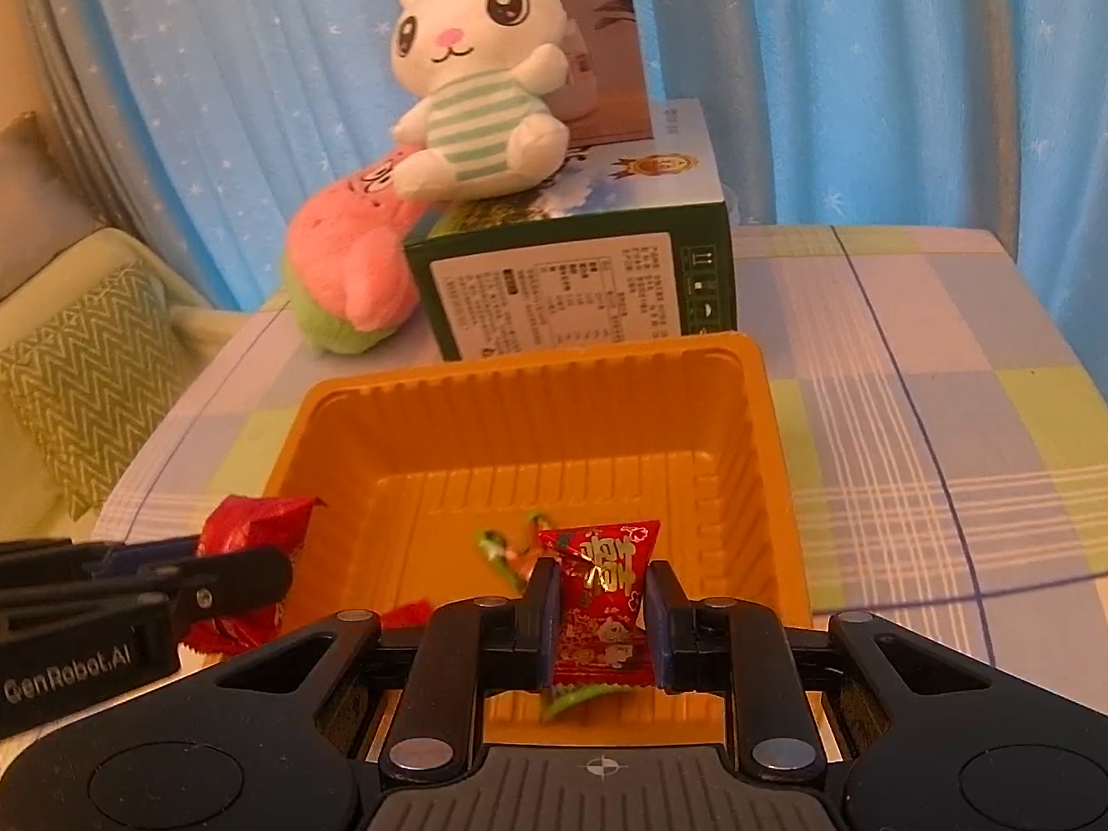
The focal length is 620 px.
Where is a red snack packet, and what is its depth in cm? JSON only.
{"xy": [601, 644], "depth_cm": 13.0}
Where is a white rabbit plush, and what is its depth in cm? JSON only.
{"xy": [477, 39], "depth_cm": 31.0}
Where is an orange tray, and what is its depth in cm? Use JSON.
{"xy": [417, 461], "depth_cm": 37.6}
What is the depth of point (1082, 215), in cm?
50.3
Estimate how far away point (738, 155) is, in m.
0.55
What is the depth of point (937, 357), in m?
0.39
